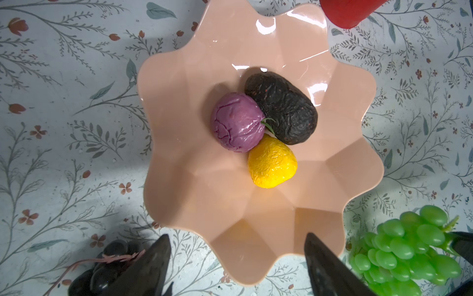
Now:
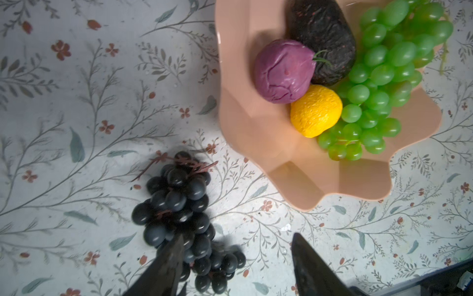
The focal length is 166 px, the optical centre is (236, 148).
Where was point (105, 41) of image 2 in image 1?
[29, 124]
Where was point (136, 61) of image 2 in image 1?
[67, 140]
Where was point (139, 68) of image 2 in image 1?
[71, 147]
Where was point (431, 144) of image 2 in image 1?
[388, 183]
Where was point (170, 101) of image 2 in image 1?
[108, 178]
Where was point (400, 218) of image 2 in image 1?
hidden
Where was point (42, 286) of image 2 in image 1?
out of view
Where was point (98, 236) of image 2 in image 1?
out of view
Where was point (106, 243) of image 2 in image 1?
out of view
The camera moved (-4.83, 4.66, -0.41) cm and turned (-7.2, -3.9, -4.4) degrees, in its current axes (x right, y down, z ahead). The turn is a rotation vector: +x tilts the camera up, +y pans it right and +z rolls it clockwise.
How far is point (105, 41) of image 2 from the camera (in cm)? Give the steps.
Same point in image 1: (29, 124)
Lens distortion: small, but non-square pixels can throw off triangulation
Estimated depth ≈ 17.2 cm
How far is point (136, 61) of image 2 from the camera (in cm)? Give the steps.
Same point in image 1: (67, 140)
Lens distortion: small, but non-square pixels can throw off triangulation
Estimated depth ≈ 17.9 cm
